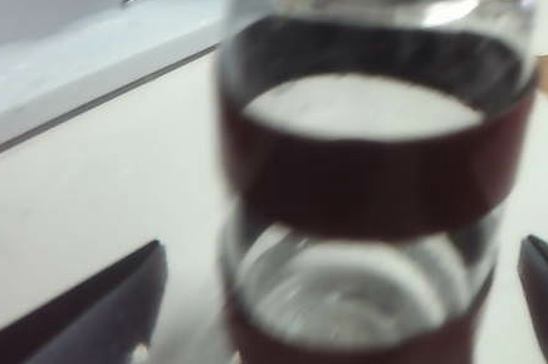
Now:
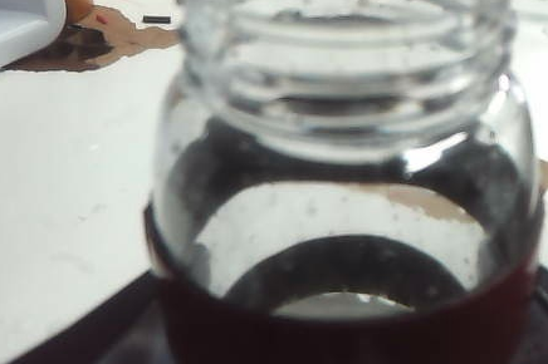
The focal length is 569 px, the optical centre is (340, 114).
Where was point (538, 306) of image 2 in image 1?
on the gripper
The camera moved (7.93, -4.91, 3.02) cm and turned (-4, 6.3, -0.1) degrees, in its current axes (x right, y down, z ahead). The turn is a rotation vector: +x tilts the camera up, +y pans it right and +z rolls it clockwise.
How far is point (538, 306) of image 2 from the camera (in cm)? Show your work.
In image 1: it moves with the camera, so can't triangulate
Estimated depth ≈ 8.6 cm
